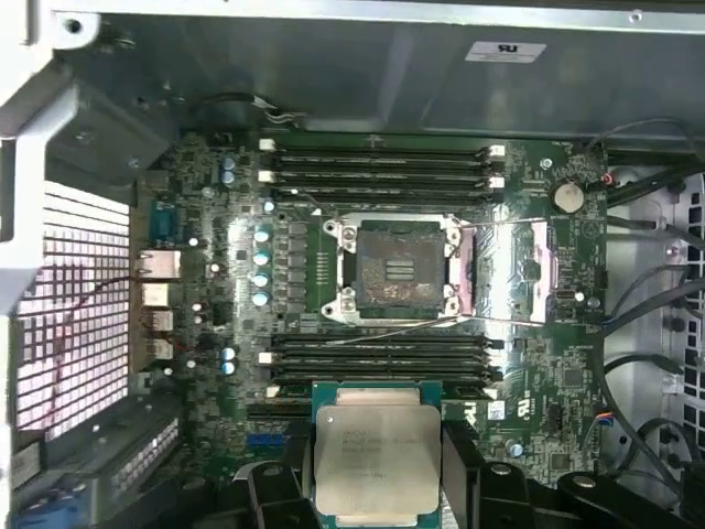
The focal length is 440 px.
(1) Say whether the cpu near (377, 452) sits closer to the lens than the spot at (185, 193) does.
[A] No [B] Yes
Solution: B
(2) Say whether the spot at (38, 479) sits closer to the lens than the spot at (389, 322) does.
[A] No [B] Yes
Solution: B
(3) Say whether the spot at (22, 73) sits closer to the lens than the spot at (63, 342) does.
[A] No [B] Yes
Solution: B
